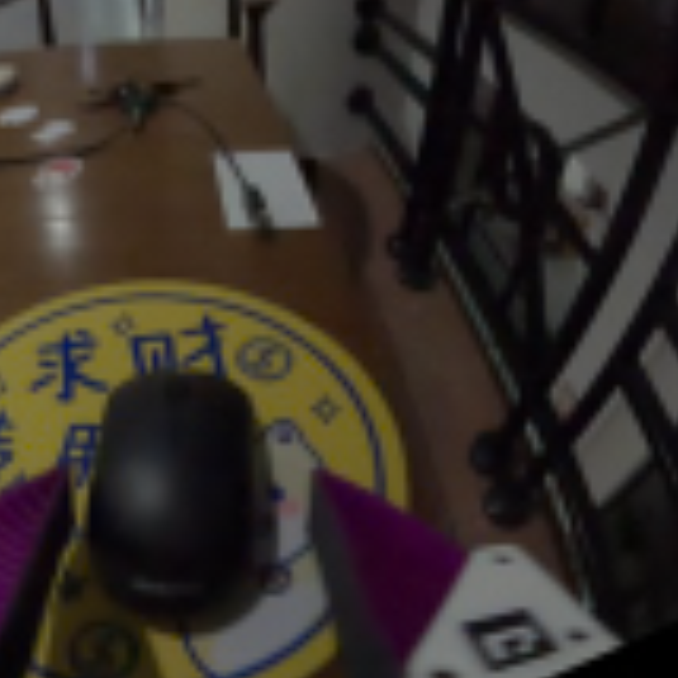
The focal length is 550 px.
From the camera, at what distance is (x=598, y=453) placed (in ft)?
3.180

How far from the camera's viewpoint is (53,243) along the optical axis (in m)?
0.289

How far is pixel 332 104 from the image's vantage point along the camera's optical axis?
1480 mm

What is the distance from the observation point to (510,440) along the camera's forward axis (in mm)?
942

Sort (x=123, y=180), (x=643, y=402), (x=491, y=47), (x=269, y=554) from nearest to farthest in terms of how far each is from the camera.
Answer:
1. (x=269, y=554)
2. (x=123, y=180)
3. (x=643, y=402)
4. (x=491, y=47)

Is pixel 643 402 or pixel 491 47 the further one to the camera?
pixel 491 47

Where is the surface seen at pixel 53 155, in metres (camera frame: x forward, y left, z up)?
(0.358, 0.209, 0.137)

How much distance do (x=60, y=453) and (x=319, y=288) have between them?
160 millimetres

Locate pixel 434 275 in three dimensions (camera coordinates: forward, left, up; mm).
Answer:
(1316, -232, 145)

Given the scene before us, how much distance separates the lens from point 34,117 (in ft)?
1.315

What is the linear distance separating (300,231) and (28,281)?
163 millimetres

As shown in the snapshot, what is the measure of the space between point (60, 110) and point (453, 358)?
93.3cm

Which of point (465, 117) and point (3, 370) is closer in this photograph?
point (3, 370)

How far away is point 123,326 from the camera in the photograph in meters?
0.256

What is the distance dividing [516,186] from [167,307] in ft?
2.342

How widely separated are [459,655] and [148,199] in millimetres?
324

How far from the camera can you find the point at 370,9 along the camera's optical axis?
1264mm

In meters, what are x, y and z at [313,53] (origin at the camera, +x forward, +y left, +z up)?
(1.352, 0.035, 0.755)

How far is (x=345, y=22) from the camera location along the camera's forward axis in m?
1.303

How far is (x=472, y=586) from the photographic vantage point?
4.33 inches

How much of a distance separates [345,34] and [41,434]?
4.636 ft

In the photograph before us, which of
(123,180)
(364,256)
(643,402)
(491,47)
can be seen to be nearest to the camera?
(123,180)

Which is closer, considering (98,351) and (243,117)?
(98,351)
